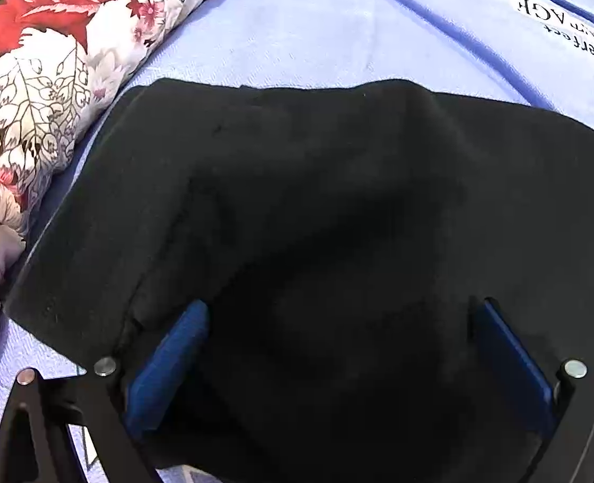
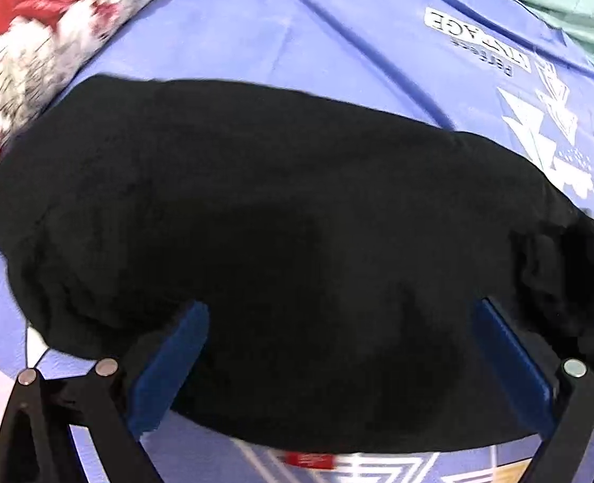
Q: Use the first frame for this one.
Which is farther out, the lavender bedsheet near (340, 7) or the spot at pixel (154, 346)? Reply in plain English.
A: As for the lavender bedsheet near (340, 7) and the spot at pixel (154, 346), the farther away is the lavender bedsheet near (340, 7).
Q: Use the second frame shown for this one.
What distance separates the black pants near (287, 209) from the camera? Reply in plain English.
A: Looking through the camera, the black pants near (287, 209) are about 16.2 centimeters away.
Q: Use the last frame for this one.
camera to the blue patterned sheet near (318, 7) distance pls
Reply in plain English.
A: The camera is separated from the blue patterned sheet near (318, 7) by 26.3 centimeters.
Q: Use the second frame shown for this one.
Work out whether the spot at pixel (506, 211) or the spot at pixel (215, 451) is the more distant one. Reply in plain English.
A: Between the spot at pixel (506, 211) and the spot at pixel (215, 451), the object deeper in the scene is the spot at pixel (506, 211).
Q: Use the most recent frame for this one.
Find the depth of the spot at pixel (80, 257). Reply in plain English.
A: The distance between the lens and the spot at pixel (80, 257) is 12.4 centimeters.
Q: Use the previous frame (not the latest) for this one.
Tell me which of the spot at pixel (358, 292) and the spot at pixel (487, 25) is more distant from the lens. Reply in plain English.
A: Of the spot at pixel (358, 292) and the spot at pixel (487, 25), the more distant from the viewpoint is the spot at pixel (487, 25).
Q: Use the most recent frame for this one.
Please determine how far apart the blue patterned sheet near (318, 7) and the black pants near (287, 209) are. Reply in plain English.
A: Measured in 3D, the distance from the blue patterned sheet near (318, 7) to the black pants near (287, 209) is 23.7 centimeters.
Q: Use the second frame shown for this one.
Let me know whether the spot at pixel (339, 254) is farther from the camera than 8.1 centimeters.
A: yes
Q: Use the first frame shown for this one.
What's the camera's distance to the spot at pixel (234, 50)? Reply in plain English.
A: The photo places the spot at pixel (234, 50) at a depth of 18.5 centimeters.
